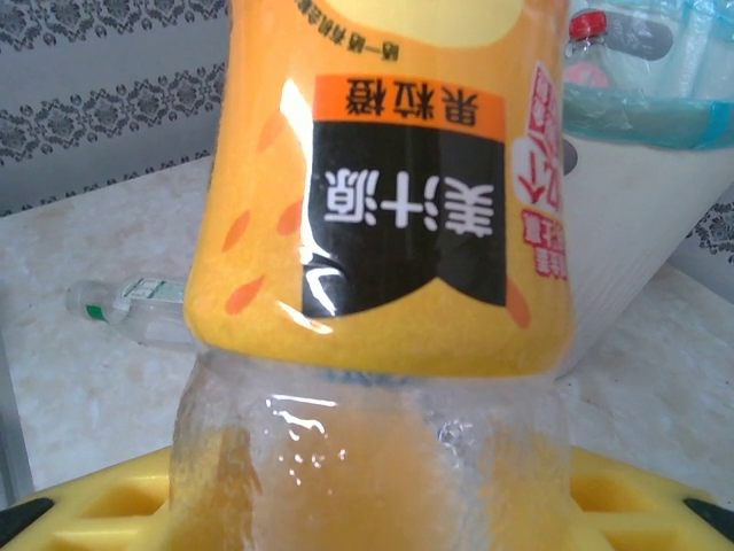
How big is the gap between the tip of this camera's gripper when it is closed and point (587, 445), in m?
0.387

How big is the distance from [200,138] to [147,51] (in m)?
0.154

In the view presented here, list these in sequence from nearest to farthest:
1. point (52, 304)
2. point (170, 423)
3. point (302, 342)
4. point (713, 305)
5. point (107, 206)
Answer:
point (302, 342), point (170, 423), point (52, 304), point (713, 305), point (107, 206)

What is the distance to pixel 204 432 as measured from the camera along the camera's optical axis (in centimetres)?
6.5

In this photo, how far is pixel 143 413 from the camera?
40.7 cm

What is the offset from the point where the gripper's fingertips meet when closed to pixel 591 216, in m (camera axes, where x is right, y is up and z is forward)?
(0.131, 0.073, 0.170)

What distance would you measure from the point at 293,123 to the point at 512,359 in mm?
47

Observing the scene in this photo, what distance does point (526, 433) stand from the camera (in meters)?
0.067

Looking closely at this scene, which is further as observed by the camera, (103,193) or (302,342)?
(103,193)

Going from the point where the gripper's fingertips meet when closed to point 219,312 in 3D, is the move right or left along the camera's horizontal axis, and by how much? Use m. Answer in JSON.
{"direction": "left", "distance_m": 0.022}

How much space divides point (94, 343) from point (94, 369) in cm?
3.2

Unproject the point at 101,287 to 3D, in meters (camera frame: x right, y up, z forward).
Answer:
(-0.270, -0.007, 0.454)

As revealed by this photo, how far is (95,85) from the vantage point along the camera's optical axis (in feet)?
2.012

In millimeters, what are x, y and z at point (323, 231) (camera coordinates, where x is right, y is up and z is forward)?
(-6, 7, 63)

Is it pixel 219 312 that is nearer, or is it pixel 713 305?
pixel 219 312

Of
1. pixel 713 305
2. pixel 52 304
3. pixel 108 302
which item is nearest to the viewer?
pixel 108 302

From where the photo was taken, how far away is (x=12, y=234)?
56.0cm

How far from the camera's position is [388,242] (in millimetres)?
63

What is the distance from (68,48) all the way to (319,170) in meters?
0.690

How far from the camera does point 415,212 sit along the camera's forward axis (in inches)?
2.53

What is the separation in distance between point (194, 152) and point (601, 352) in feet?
2.225

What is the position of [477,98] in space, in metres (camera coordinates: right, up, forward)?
(0.017, 0.028, 0.068)

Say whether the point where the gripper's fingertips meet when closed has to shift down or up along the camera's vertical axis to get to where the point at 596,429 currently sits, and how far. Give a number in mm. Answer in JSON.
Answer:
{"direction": "down", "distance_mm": 103}

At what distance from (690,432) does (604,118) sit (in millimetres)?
352

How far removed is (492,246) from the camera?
6.7 centimetres

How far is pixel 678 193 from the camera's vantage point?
25.2 cm

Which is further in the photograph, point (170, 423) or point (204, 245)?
point (170, 423)
